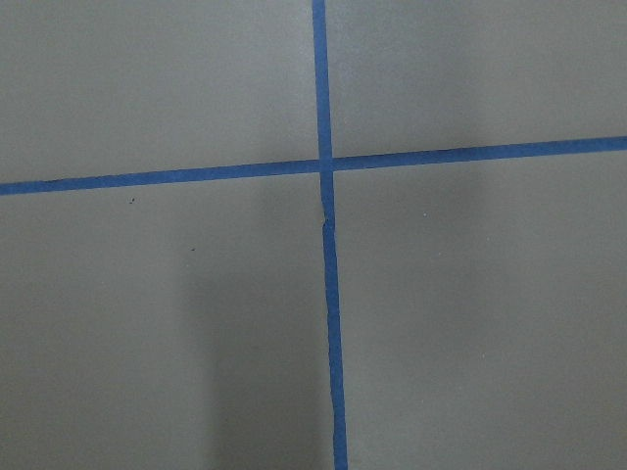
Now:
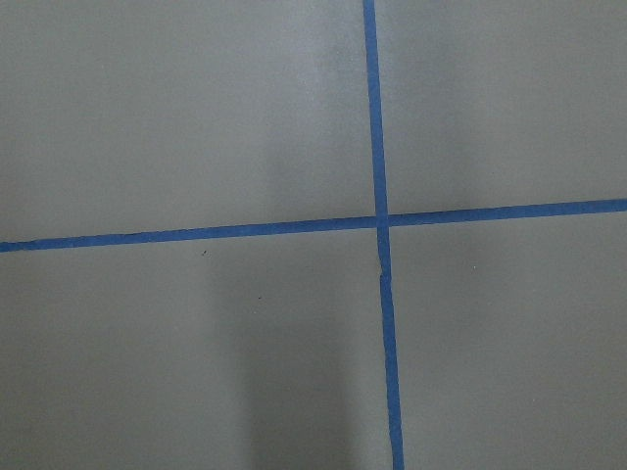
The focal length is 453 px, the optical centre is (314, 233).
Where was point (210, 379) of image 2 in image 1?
[140, 336]
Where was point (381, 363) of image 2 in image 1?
[323, 319]
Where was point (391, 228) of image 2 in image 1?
[336, 172]
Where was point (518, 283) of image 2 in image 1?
[471, 232]
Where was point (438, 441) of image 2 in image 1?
[382, 400]
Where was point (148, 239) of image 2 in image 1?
[72, 185]
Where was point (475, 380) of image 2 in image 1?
[423, 336]
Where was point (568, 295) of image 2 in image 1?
[525, 244]
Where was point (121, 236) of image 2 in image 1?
[44, 182]
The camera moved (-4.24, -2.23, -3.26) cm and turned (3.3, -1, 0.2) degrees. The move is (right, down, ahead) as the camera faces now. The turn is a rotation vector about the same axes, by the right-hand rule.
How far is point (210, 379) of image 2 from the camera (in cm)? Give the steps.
In image 1: (140, 336)
Lens distortion: small
With the camera's turn undone = (140, 336) rotated by (-3.3, 1, -0.2) degrees = (147, 364)
Shift in x = 147 − 210 = -63 px
Pixels from centre = 147 − 314 = -167 px
Depth = (focal length × move right − pixels from centre × move ahead) / shift = (453 × (-4.24) − (-167) × (-3.26)) / (-63) = (-1920.72 − 544.42) / (-63) = -2465.14 / (-63) = 39.1 cm
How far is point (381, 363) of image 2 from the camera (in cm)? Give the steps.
In image 1: (323, 319)
Lens distortion: small
With the camera's turn undone = (323, 319) rotated by (-3.3, 1, -0.2) degrees = (331, 346)
Shift in x = 331 − 381 = -50 px
Pixels from centre = 331 − 314 = 17 px
Depth = (focal length × move right − pixels from centre × move ahead) / shift = (453 × (-4.24) − 17 × (-3.26)) / (-50) = (-1920.72 − (-55.42)) / (-50) = -1865.3 / (-50) = 37.3 cm
